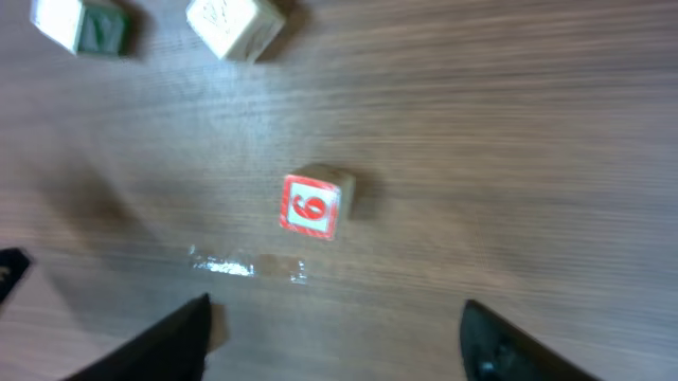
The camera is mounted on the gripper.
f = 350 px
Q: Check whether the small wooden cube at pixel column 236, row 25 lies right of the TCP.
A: nope
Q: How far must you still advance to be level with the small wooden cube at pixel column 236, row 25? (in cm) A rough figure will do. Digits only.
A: 12
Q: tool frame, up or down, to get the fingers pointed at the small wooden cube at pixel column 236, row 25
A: up
